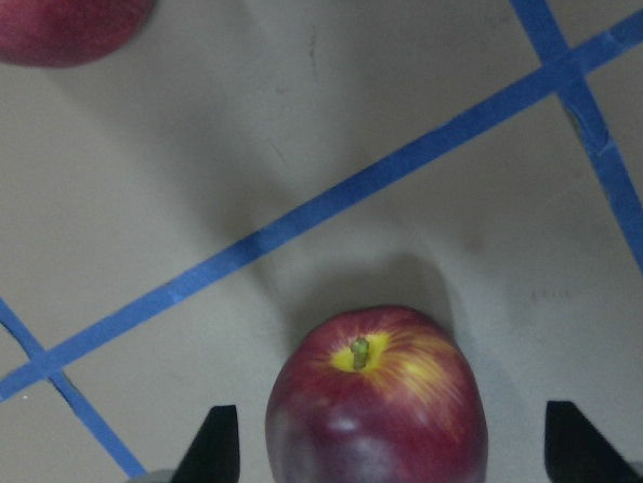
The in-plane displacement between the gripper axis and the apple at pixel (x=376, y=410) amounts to 0.5 centimeters left and 0.8 centimeters up.
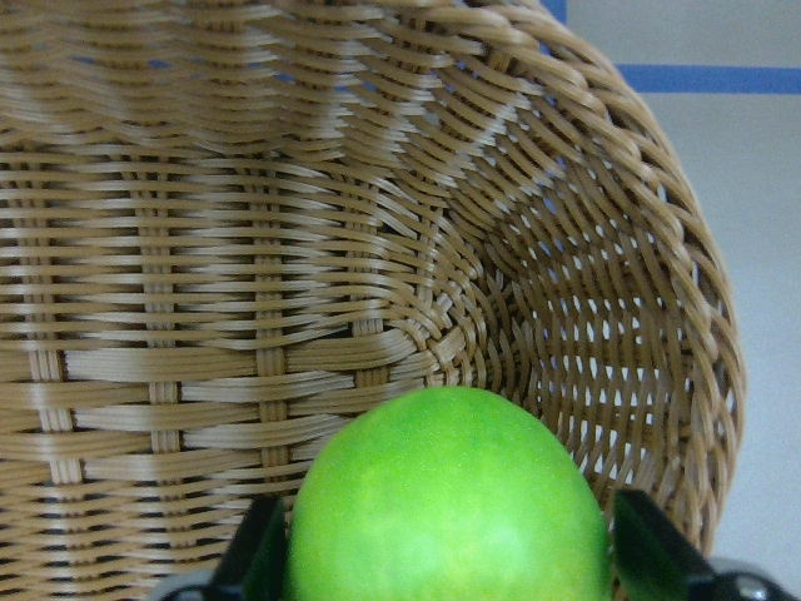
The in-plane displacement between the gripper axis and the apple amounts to 0.2 centimeters left and 1.5 centimeters up.
